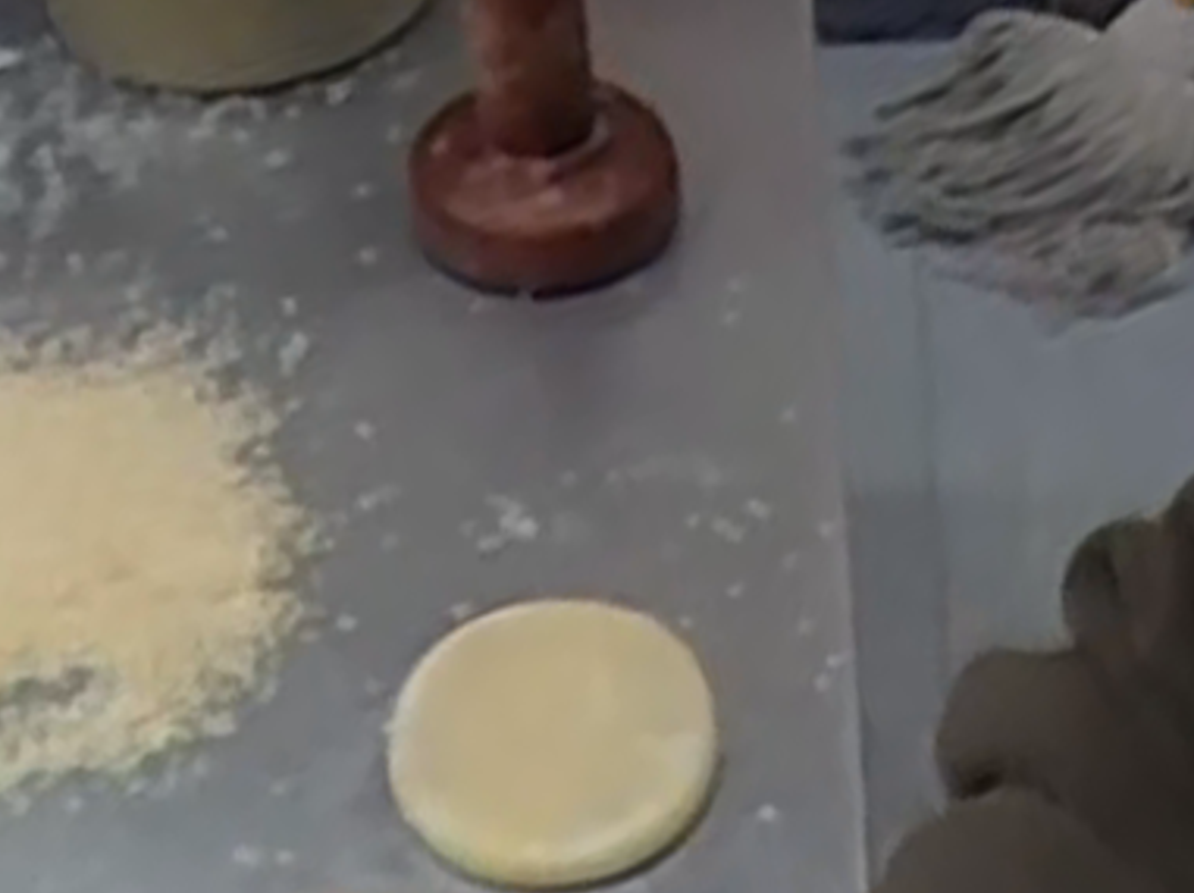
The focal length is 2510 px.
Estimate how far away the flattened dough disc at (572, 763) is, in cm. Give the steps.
Edge pixels: (385, 744), (718, 744)
True span ≈ 6.9 cm
Apparent span = 718 − 385 = 333 px
Distance from the camera = focal length × true span / apparent span = 2510 × 6.9 / 333 = 52.0 cm
